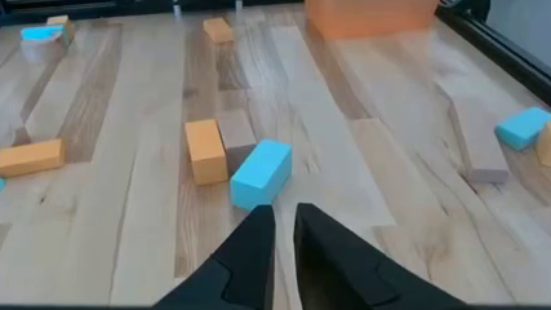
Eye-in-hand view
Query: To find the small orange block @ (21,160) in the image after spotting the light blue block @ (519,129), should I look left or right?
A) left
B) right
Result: A)
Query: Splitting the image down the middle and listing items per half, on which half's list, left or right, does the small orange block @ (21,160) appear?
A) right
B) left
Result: B)
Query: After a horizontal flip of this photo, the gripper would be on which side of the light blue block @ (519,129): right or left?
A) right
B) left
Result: A)
